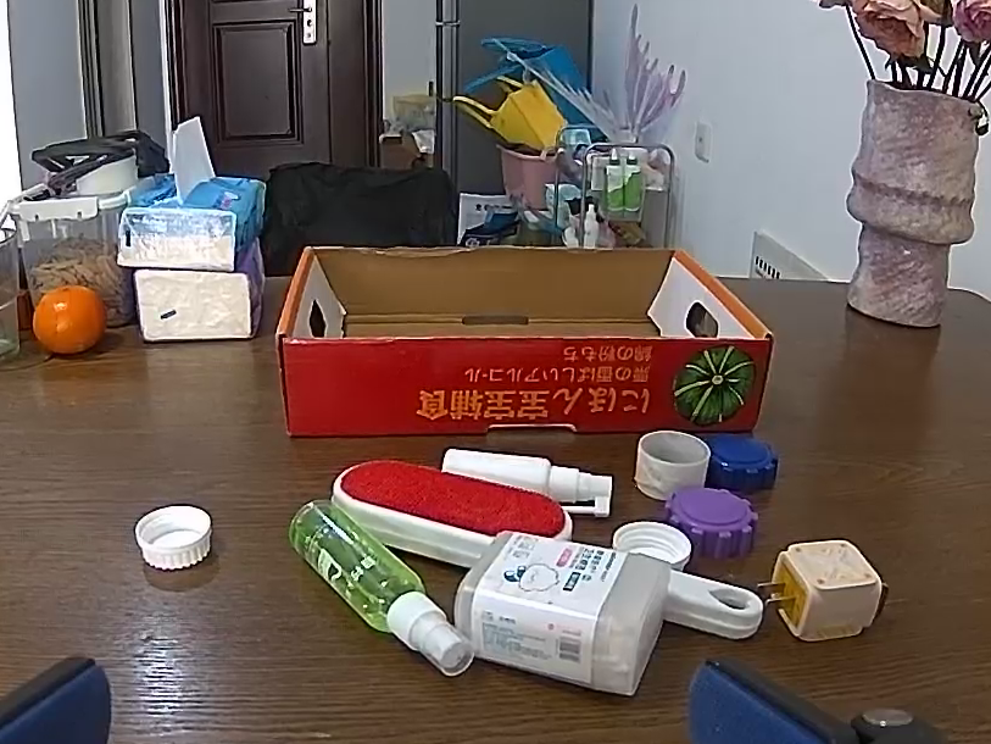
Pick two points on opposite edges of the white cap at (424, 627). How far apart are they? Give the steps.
Actual size ≈ 4.3 cm
Edge pixels: (394, 602), (469, 663)
Size in pixels = √((469 - 394)² + (663 - 602)²) = 97 px
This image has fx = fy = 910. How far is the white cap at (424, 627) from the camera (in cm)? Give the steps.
Depth = focal length × actual size / size in pixels = 910 × 4.3 / 97 = 40.3 cm
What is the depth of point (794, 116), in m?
1.58
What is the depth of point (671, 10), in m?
2.22
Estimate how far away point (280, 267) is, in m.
2.06
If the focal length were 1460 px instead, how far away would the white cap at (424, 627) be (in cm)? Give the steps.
Depth = focal length × actual size / size in pixels = 1460 × 4.3 / 97 = 64.7 cm
